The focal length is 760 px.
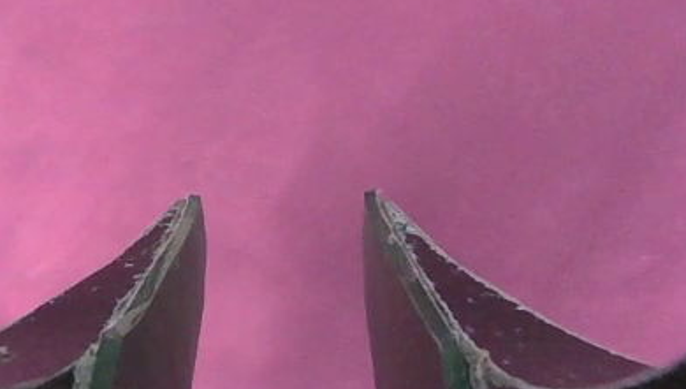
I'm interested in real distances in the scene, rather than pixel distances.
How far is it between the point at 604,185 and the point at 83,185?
145mm

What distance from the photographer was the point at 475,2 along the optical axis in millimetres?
209

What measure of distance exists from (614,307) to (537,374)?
170mm

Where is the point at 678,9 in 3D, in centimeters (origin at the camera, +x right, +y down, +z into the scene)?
(9.6, -5.3, 22.0)

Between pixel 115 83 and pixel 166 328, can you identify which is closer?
pixel 166 328

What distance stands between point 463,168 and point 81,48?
4.25 inches

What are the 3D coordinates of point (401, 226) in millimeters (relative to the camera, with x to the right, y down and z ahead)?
(9, 5, 128)

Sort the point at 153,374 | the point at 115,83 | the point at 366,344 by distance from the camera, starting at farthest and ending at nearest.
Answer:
the point at 366,344
the point at 115,83
the point at 153,374

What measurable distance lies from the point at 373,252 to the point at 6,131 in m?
0.116

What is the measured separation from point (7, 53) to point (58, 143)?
0.026 m

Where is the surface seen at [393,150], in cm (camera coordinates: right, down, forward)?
(1.3, -1.2, 21.0)

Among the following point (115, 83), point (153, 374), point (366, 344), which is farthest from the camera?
point (366, 344)

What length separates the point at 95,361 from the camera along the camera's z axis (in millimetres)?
72

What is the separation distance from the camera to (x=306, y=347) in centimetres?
21.2

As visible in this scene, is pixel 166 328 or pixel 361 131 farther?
pixel 361 131

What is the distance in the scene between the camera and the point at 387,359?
4.27 inches

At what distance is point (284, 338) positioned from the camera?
211 millimetres

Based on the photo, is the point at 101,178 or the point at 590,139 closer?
the point at 101,178

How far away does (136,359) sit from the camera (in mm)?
79

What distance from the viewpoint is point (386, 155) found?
21.0 centimetres

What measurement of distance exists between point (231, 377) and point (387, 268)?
0.370 ft

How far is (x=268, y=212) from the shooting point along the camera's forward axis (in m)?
0.206

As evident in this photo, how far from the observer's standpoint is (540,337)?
8.4 centimetres
